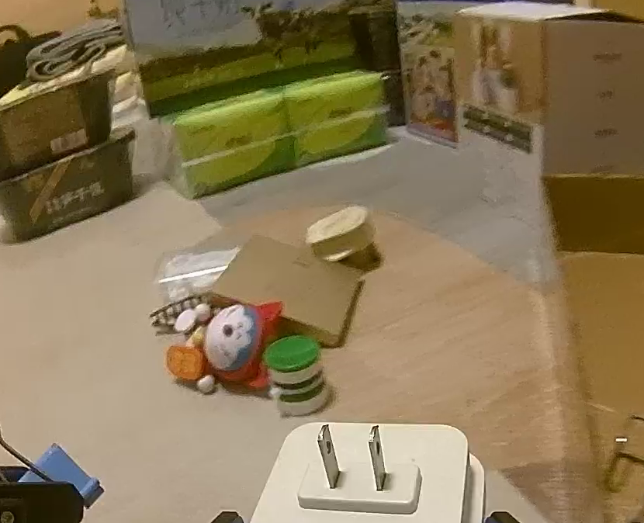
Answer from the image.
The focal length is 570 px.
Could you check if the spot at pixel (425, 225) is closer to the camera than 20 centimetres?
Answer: no
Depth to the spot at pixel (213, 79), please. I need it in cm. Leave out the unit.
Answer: 66.7
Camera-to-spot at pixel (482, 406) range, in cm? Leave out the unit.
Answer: 28.7
